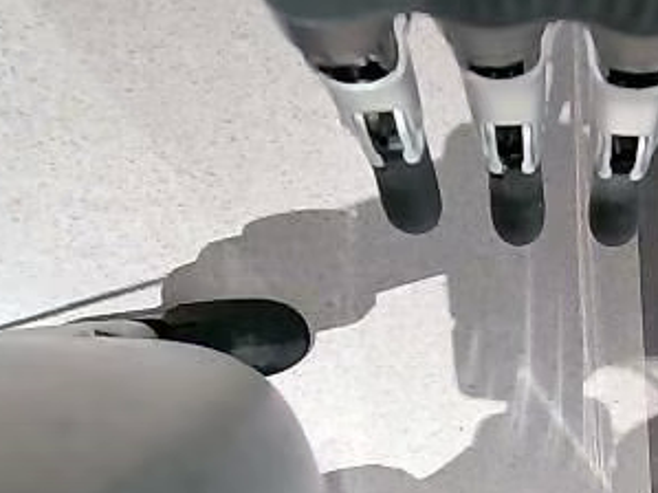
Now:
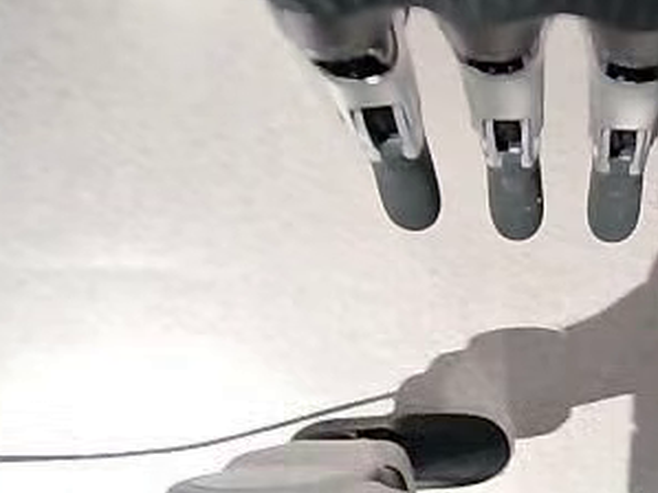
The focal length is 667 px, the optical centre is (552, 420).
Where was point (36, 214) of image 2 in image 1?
out of view
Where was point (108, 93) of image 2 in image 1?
out of view
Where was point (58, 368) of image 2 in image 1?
out of view
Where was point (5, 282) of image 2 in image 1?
out of view
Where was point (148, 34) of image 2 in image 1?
out of view
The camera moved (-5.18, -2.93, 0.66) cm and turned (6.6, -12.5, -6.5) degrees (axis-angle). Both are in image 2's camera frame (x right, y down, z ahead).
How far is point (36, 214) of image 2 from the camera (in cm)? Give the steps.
Same point in image 1: out of view, so can't triangulate
Depth ≈ 58.8 cm
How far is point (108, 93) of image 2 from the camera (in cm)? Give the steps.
Same point in image 1: out of view, so can't triangulate
Depth ≈ 60.2 cm
